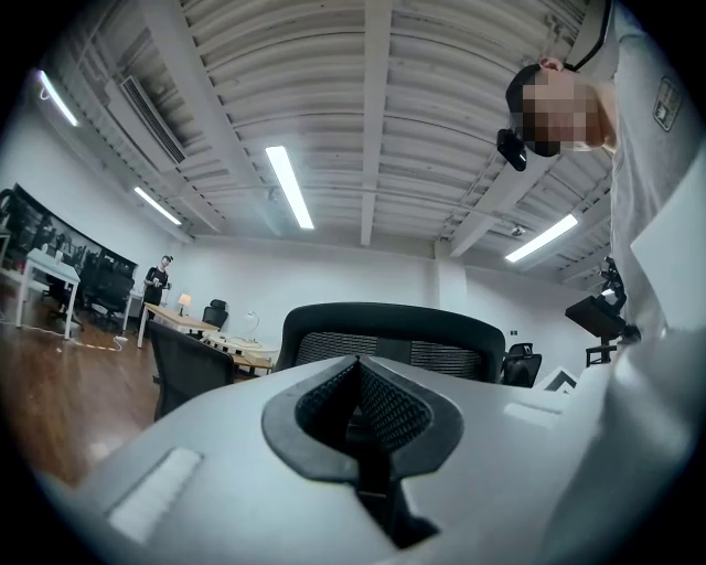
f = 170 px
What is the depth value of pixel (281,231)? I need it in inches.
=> That's 116.3 in.
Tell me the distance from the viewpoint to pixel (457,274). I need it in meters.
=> 2.554 m or so.
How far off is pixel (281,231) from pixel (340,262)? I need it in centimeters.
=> Close to 129.0 cm.
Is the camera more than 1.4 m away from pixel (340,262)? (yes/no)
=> yes
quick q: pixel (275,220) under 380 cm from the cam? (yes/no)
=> yes
